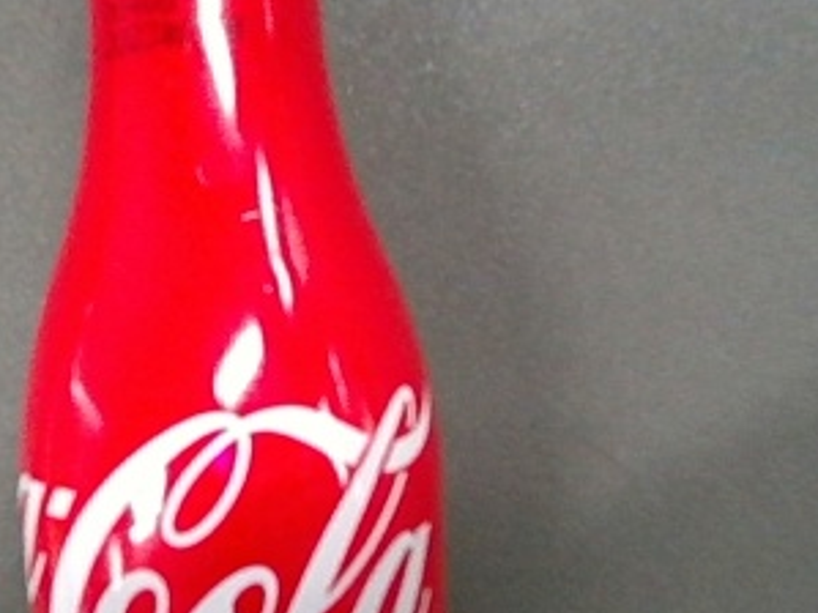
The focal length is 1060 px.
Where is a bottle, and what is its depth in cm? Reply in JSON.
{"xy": [231, 488], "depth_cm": 10.4}
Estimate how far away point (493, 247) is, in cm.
15.3
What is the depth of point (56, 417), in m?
0.113
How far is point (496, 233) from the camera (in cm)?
15.3
